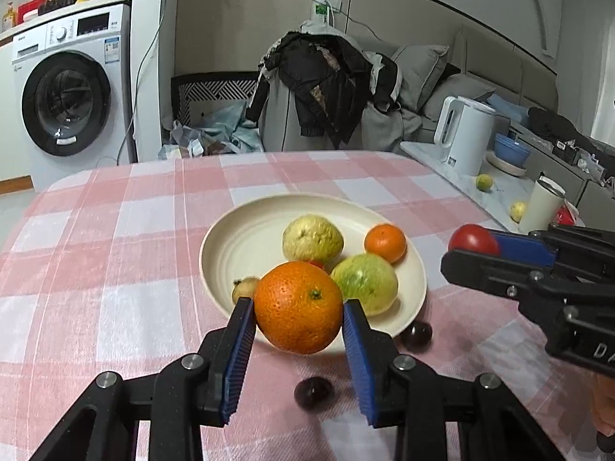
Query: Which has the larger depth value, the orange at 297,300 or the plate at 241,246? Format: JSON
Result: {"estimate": "plate"}
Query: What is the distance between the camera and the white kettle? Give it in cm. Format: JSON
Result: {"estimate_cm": 71.8}
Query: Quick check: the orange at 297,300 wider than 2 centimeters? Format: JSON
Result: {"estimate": true}
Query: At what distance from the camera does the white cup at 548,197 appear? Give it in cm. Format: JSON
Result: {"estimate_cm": 45.9}
